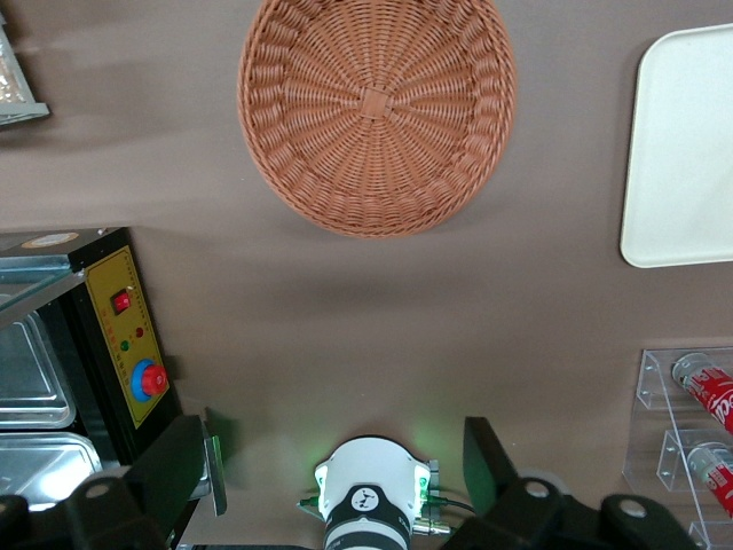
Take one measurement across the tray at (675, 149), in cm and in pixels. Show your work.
Actual size ≈ 26.6 cm
Opposite edges: (676, 31), (676, 265)
Size in pixels = 265 - 31 = 234 px
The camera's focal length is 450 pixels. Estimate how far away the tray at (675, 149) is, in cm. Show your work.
Distance = focal length × actual size / size in pixels = 450 × 26.6 / 234 = 51.2 cm
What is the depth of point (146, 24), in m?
0.50
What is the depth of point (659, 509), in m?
0.10
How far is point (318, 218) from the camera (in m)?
0.52
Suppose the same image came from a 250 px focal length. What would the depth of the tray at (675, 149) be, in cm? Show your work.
Distance = focal length × actual size / size in pixels = 250 × 26.6 / 234 = 28.4 cm
